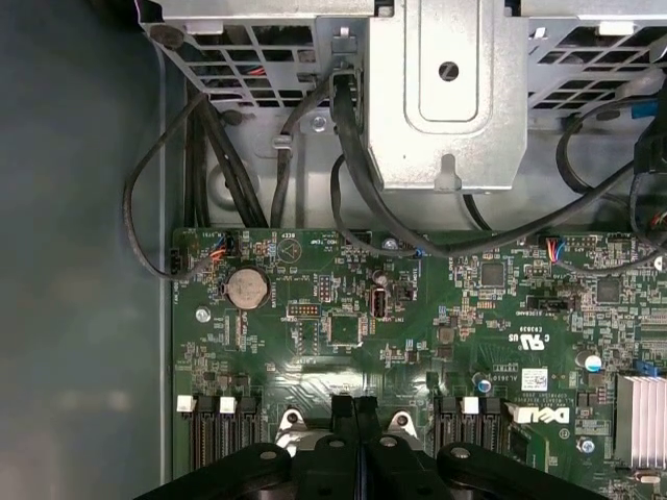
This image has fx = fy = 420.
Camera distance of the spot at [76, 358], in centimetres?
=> 13.9
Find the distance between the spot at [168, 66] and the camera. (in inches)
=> 7.9
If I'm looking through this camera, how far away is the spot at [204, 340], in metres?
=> 0.211
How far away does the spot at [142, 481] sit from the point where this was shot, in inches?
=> 7.3
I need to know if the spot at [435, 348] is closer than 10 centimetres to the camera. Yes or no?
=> no
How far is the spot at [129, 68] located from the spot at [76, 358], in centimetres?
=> 11.8
